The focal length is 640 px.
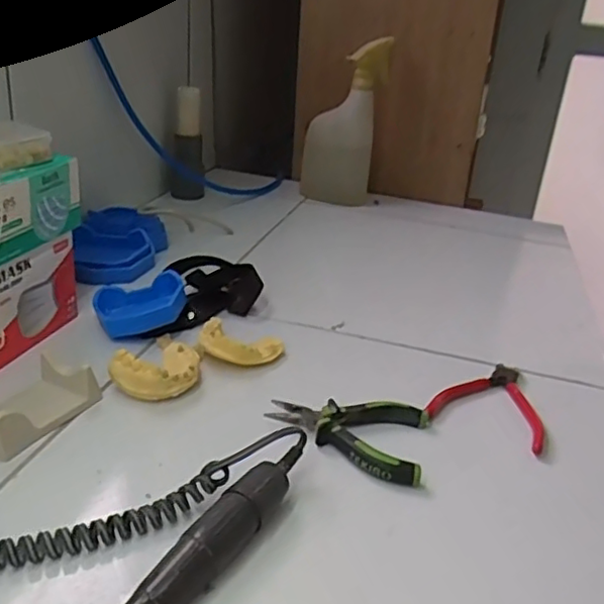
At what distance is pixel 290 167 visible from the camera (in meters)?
1.04

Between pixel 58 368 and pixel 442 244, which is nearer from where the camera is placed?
pixel 58 368

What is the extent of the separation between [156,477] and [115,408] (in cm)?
7.7

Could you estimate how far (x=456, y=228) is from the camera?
0.89 meters

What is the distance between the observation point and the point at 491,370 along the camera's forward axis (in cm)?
56.0

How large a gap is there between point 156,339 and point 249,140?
22.36 inches

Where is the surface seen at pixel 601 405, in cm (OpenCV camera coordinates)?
(24.7, 8.5, 52.7)

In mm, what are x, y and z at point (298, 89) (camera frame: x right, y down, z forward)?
(-5, -326, 980)

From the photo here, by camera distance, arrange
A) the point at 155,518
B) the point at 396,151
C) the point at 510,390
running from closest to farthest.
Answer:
the point at 155,518 < the point at 510,390 < the point at 396,151

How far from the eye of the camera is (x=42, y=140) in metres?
0.51

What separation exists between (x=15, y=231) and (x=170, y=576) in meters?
0.28

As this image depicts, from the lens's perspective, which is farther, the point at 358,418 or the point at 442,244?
the point at 442,244

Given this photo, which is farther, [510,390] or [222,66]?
[222,66]

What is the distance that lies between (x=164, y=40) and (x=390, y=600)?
2.521 ft

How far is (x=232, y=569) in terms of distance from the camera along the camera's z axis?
0.35 meters

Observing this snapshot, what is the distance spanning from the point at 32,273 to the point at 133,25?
1.572 ft

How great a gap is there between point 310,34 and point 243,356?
1.967 ft

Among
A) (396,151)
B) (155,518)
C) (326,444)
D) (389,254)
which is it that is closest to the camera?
(155,518)

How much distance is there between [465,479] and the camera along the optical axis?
16.77 inches

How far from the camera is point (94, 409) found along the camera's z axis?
1.505 feet

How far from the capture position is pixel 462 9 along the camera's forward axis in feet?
2.83

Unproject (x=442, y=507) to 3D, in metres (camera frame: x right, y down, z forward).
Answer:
(0.089, 0.130, 0.404)

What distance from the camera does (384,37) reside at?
2.836 feet
